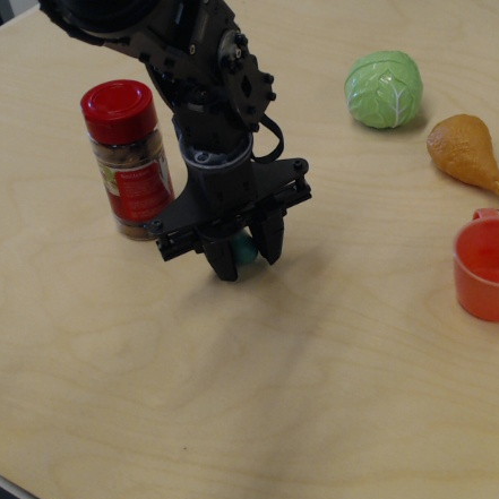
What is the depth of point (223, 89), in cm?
34.5
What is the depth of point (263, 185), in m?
0.413
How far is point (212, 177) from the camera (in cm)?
37.5
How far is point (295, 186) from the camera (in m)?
0.431
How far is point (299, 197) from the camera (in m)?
0.437
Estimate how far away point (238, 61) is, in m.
0.319
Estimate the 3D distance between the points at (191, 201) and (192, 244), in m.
0.028
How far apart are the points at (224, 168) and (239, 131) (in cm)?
2.0
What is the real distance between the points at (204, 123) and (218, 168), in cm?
2.6
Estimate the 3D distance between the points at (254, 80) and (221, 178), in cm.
6.0
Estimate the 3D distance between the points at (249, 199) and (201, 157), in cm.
4.8
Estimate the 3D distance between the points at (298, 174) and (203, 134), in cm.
8.1
